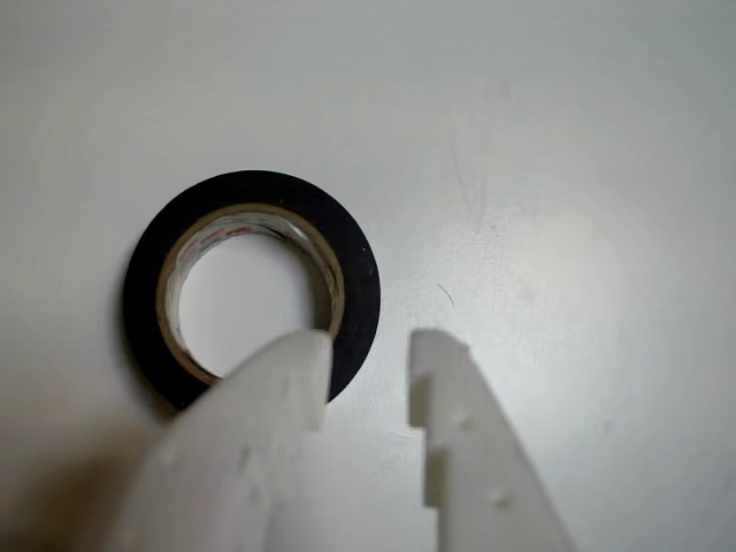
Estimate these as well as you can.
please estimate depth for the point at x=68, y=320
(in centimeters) 11.8 cm.
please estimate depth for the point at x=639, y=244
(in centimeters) 15.0 cm.
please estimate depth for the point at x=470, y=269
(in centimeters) 13.9 cm.
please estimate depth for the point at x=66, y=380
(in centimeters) 11.7 cm.
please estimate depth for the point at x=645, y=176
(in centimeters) 15.2 cm.
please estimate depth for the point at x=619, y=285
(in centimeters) 14.8 cm.
